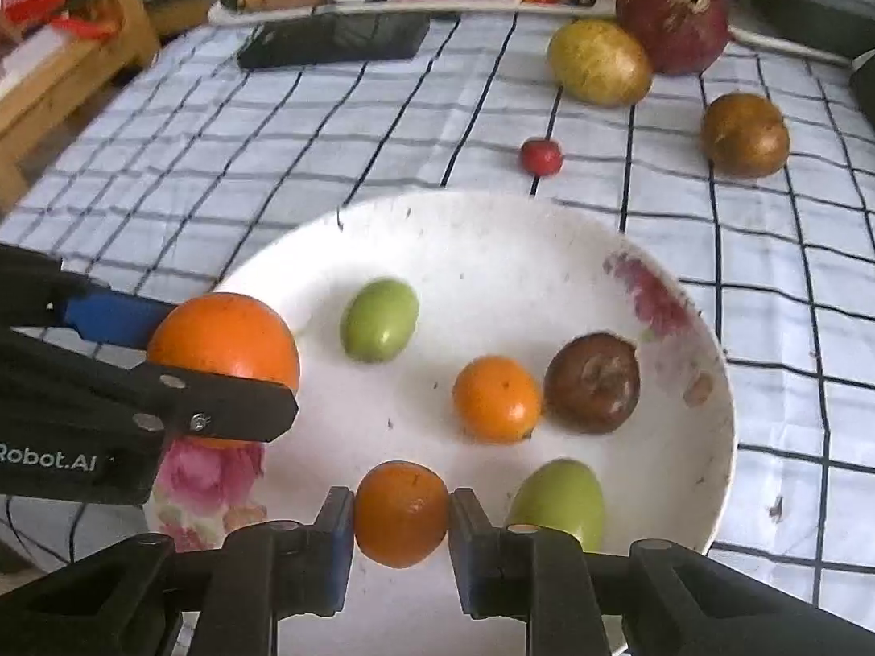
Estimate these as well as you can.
If someone denied that the dark red round fruit at (540,154) is farther from the camera than the brown fruit at (594,379), would they be wrong or right?
wrong

If you were moving the brown fruit at (594,379) instead, would you move it right or left, as the camera sees it, to put it dead centre?
left

Which half of the picture (right or left) would you mask so that the brown fruit at (594,379) disappears?
right

If both were the same real size, which would look bigger in the photo: the dark red round fruit at (540,154) or the brown fruit at (594,379)?
the brown fruit

